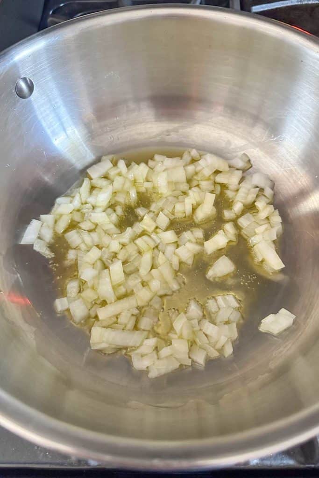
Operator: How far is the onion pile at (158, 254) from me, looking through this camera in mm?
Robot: 361
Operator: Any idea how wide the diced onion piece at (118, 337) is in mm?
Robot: 10
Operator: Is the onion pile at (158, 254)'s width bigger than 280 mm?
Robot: no
